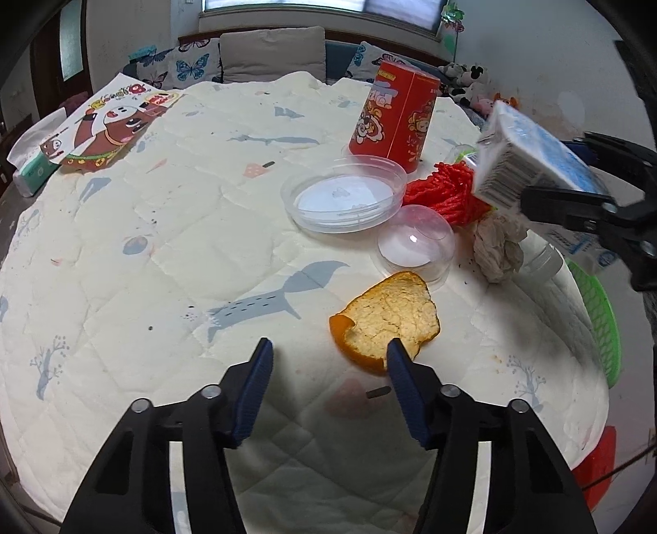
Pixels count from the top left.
Where along the depth axis is the red can at pixel (393,119), counting from the camera? Use a full sentence.
Answer: Seen from the camera, the red can at pixel (393,119) lies at a depth of 18.3 centimeters.
How far from the camera would you say the crumpled tissue at pixel (497,246) is? Use a full sentence.
Answer: The photo places the crumpled tissue at pixel (497,246) at a depth of 16.5 centimeters.
What's the z-distance of the orange peel at pixel (390,316) from the camera? Use a full sentence.
Answer: The distance between the lens and the orange peel at pixel (390,316) is 14.6 centimeters.
Give the depth of pixel (379,111) relative to the camera. Tell me briefly.
Answer: Pixel (379,111) has a depth from the camera of 18.5 centimeters.
What depth does the camera see pixel (501,233) at? Tell me briefly.
Answer: The depth of pixel (501,233) is 16.1 centimeters.
How far apart are the red can at pixel (393,119) and the crumpled tissue at pixel (497,246) in real space, point to point? Use a full sentence.
Answer: The segment joining the red can at pixel (393,119) and the crumpled tissue at pixel (497,246) has a length of 13.7 centimeters.
How far is the orange peel at pixel (390,316) located from pixel (495,233)? Use a full sentence.
Answer: The segment joining the orange peel at pixel (390,316) and pixel (495,233) has a length of 11.1 centimeters.
Find which of pixel (237,469) and pixel (391,222) lies farther from the camera. Use a full sentence.
Answer: Between pixel (237,469) and pixel (391,222), the more distant from the lens is pixel (391,222).
